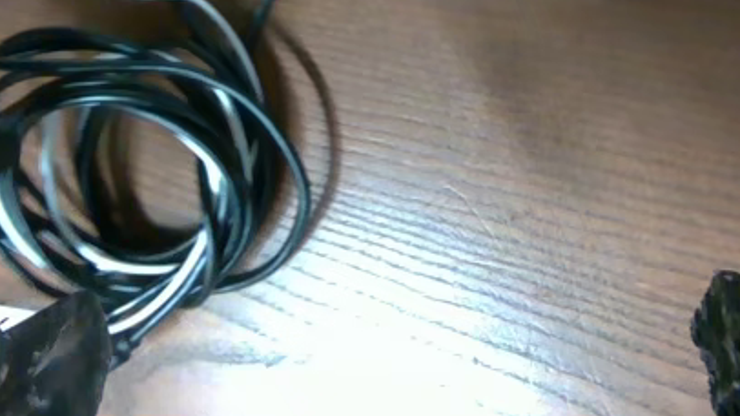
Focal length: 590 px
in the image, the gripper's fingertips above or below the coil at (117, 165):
below
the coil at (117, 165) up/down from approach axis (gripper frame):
4.7 centimeters down
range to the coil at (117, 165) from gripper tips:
19.2 centimeters
